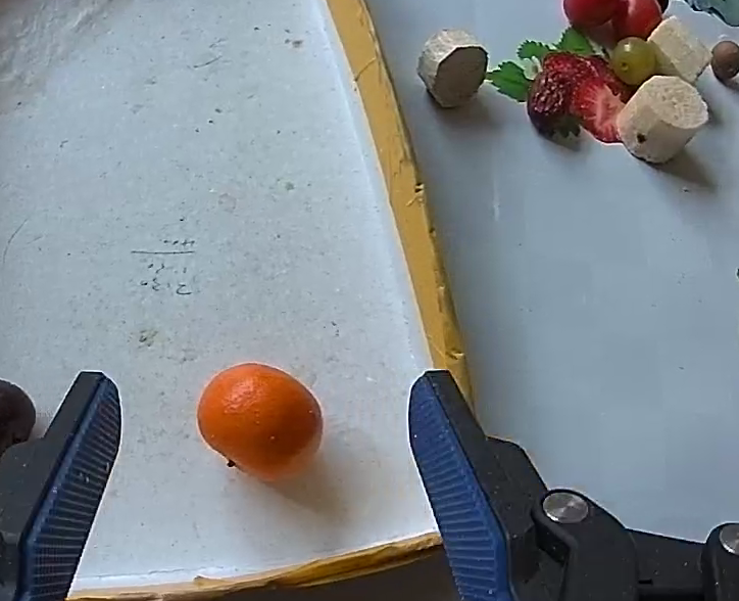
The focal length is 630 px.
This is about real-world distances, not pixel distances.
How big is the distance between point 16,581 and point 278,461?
0.334ft

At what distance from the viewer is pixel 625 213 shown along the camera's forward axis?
263 mm

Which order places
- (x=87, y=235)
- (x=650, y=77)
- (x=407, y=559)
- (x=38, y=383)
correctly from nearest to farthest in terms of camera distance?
(x=407, y=559), (x=38, y=383), (x=87, y=235), (x=650, y=77)

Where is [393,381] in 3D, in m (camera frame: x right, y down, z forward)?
(0.008, 0.027, 0.209)

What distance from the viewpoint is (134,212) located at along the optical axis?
213 millimetres

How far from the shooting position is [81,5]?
0.240 m

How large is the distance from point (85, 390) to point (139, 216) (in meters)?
0.117

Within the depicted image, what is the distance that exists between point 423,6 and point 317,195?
127 mm

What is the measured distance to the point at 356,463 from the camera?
197 millimetres

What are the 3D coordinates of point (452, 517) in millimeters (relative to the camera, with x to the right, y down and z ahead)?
(14, 33, 93)

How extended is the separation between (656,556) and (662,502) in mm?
161

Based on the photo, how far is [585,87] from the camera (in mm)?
289

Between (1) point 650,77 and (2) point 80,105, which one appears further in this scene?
(1) point 650,77

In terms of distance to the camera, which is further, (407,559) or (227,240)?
(227,240)

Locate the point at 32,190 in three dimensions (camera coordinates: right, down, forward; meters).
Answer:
(-0.124, -0.039, 0.206)

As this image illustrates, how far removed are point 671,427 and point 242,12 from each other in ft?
0.828

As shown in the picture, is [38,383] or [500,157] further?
[500,157]

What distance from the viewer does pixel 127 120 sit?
0.741ft

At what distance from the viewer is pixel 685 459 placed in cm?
22.0

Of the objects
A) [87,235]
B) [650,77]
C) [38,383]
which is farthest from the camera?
[650,77]

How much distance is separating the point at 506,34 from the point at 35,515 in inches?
11.55

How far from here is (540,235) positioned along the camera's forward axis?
0.249 metres

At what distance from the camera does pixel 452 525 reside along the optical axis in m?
0.093
